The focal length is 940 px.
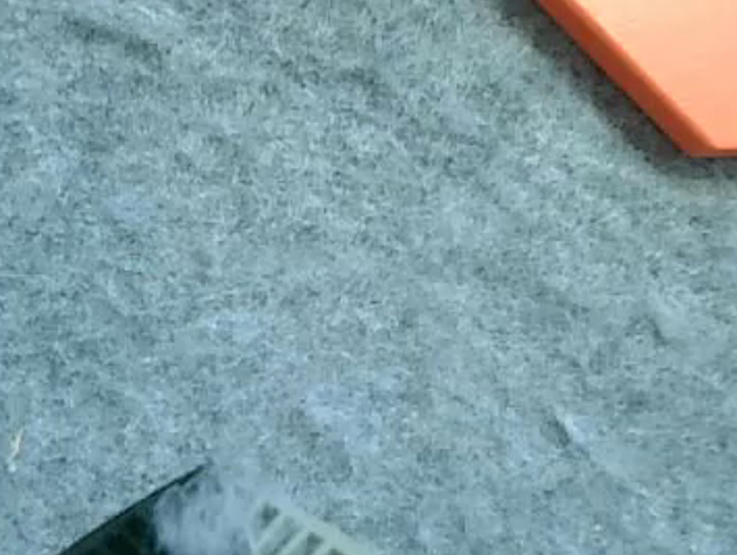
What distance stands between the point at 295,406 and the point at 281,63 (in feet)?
0.189

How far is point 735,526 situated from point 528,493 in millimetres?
37

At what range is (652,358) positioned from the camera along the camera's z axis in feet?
0.547

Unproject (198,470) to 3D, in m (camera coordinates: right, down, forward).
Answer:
(-0.028, 0.032, 0.153)

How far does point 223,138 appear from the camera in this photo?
15.8cm

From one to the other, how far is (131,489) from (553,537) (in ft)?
0.237

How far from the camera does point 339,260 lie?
0.160m

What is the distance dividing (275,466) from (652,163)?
8.3 centimetres

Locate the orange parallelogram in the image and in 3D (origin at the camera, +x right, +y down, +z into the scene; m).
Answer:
(700,36), at (0.052, -0.038, 0.160)

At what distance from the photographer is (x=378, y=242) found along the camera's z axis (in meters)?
0.161

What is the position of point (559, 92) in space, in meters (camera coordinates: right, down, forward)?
(0.032, -0.031, 0.167)

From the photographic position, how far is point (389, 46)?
163mm

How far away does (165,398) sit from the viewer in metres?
0.154

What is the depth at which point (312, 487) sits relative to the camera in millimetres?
157

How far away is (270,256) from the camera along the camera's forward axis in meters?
0.158
